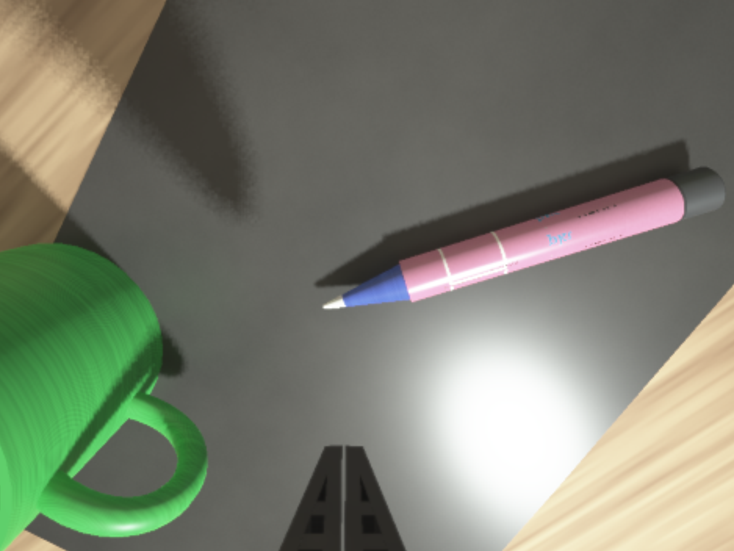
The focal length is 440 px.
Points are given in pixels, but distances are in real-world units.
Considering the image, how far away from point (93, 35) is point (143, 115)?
31 mm

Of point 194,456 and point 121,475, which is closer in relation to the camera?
point 194,456

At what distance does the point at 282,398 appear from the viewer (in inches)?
7.27

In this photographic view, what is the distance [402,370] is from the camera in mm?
181

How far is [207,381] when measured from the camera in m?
0.183

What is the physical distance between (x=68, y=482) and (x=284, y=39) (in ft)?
0.497

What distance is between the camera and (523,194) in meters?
0.164

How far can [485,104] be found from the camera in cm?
15.6

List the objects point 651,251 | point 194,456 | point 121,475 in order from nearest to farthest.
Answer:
point 194,456
point 651,251
point 121,475

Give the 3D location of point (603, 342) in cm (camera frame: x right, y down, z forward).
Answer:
(9.3, 2.6, 17.8)

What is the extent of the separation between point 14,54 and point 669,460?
30.0 cm

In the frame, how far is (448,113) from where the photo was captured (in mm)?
157

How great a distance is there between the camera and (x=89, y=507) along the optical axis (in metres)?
0.117

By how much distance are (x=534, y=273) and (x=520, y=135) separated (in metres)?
0.052

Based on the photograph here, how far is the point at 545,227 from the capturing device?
0.153 m

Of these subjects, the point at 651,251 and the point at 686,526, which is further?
the point at 686,526

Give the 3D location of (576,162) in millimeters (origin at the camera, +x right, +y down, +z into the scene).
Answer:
(76, -41, 161)

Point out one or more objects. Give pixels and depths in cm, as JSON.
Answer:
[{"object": "marker", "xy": [543, 238], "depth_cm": 15.2}, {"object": "mug", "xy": [53, 398], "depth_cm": 11.7}]
